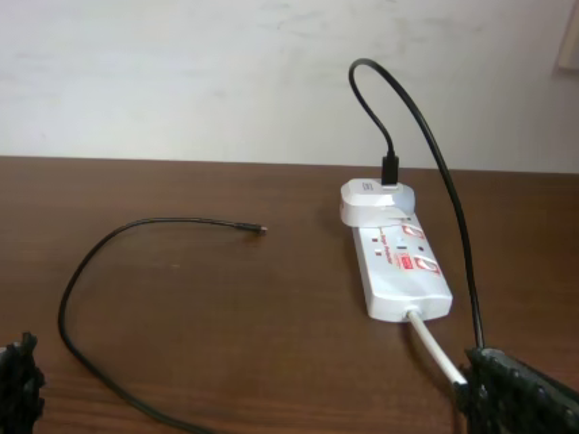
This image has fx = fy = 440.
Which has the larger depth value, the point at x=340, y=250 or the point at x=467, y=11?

the point at x=467, y=11

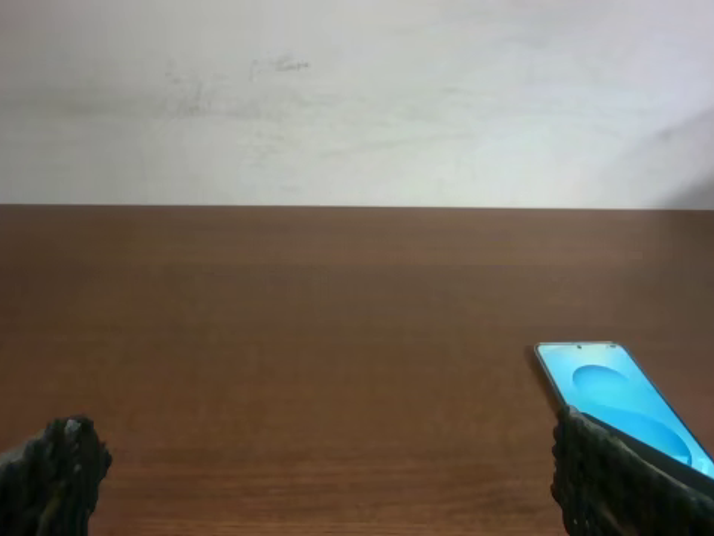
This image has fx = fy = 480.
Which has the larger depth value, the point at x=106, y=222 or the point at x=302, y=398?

the point at x=106, y=222

